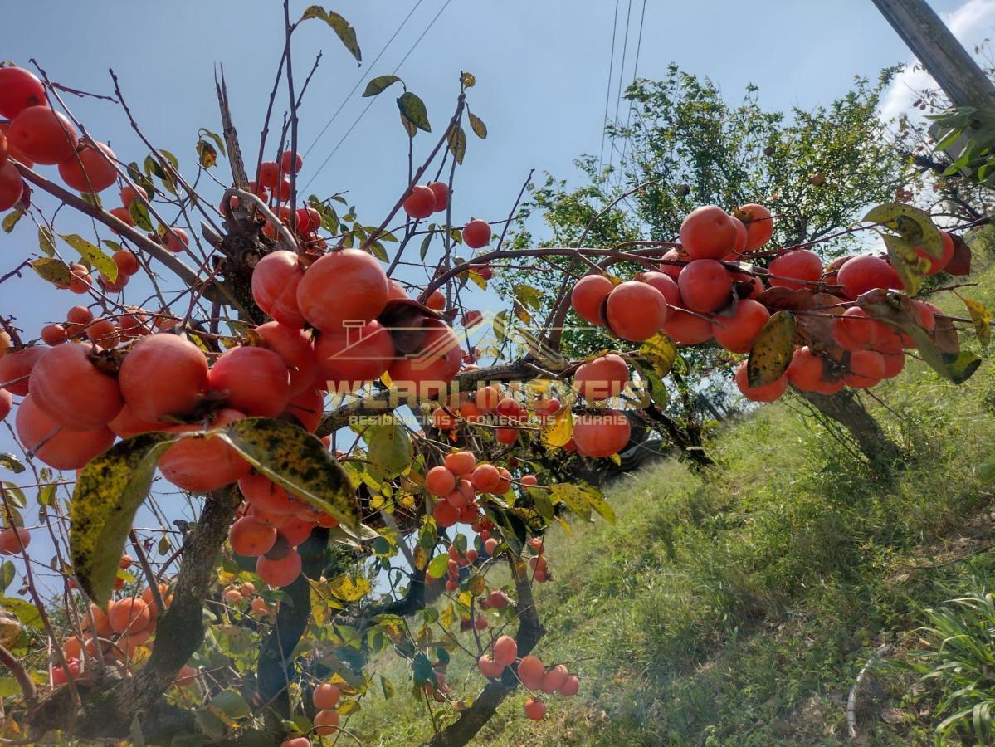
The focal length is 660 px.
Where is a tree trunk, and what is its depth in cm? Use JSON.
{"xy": [858, 427], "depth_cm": 315.1}
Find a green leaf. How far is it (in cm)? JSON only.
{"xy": [110, 508], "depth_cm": 41.9}
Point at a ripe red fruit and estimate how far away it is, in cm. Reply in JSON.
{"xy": [59, 441], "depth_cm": 55.9}
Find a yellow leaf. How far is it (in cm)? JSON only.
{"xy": [773, 350], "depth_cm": 64.1}
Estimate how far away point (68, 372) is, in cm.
50.8
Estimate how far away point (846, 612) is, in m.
2.225
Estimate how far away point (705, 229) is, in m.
0.749
